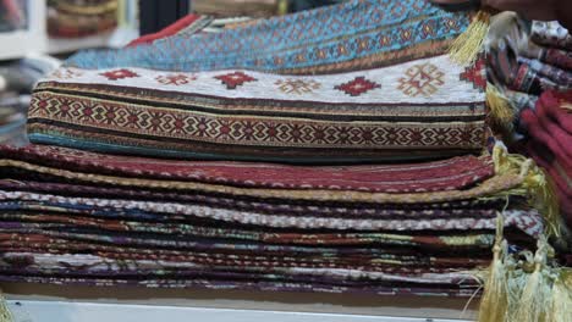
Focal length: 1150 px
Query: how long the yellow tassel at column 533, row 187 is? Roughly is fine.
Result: 10 cm.
